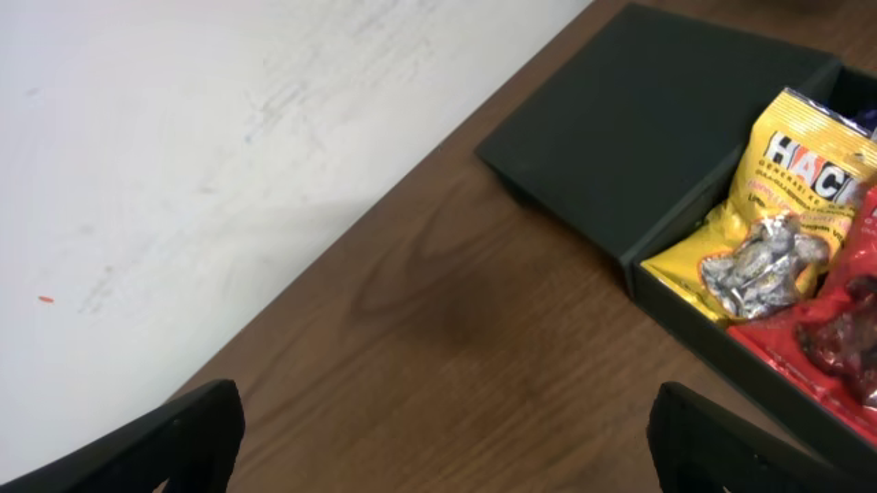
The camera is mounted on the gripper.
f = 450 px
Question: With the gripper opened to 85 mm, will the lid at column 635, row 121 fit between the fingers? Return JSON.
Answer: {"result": false}

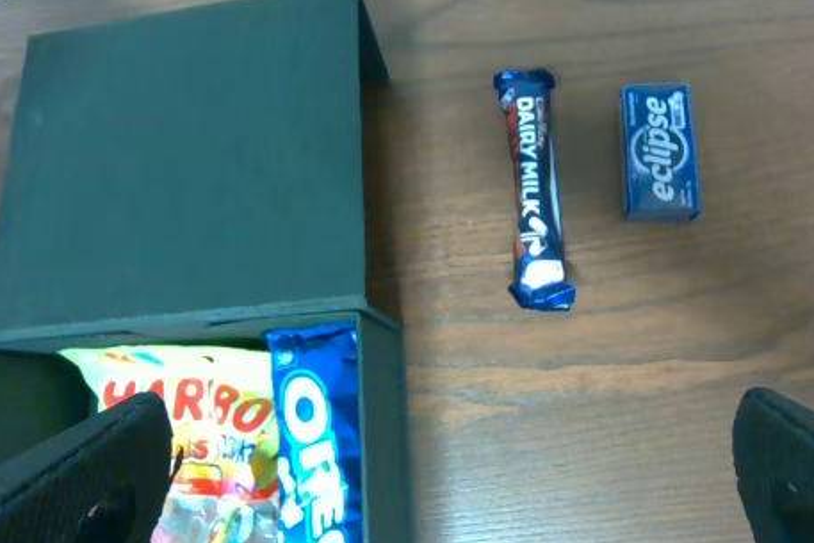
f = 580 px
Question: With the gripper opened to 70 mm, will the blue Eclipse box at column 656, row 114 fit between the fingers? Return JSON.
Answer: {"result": true}

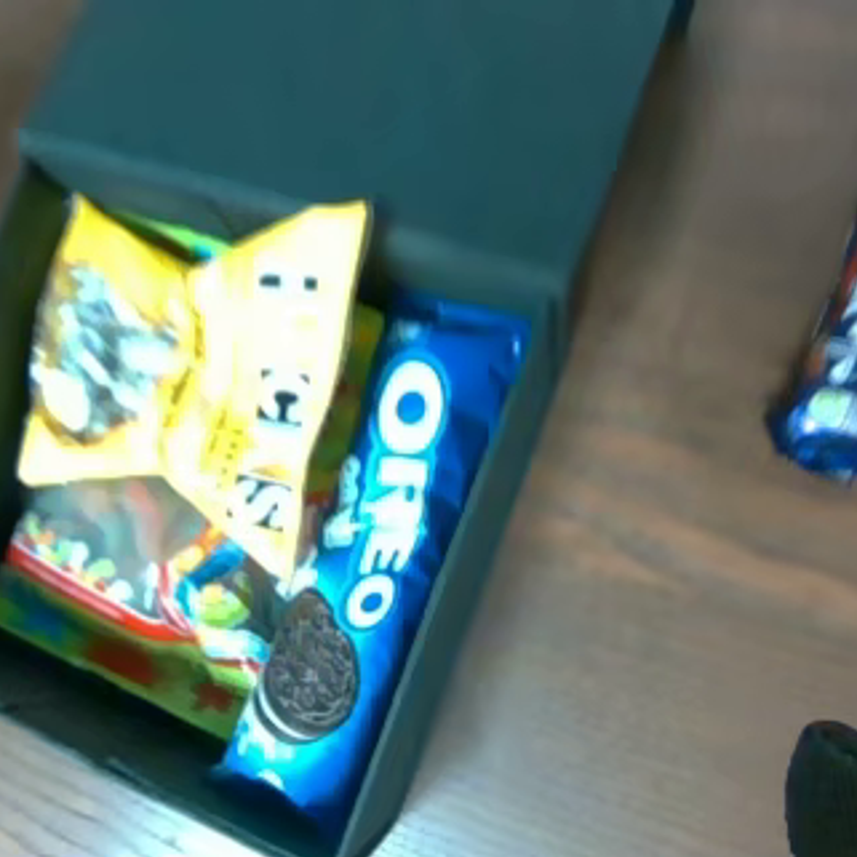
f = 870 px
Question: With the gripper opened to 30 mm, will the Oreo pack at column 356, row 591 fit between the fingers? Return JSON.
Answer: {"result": false}

